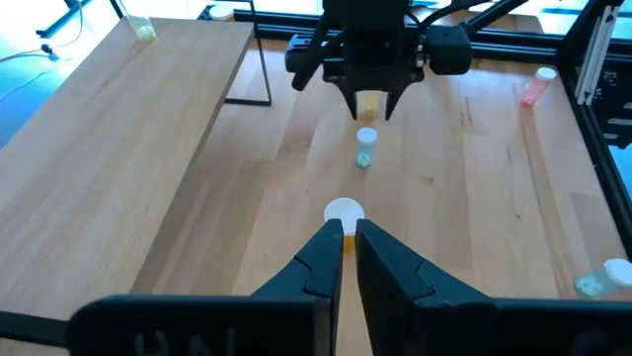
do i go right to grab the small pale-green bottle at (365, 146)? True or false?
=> true
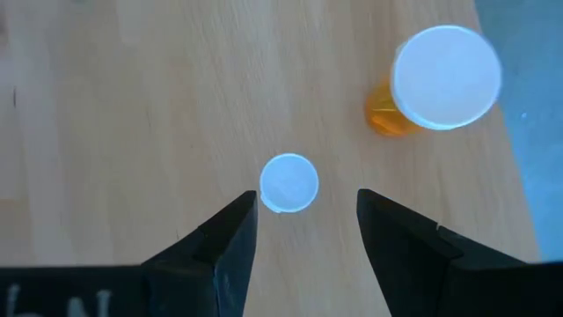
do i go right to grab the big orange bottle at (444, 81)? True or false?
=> true
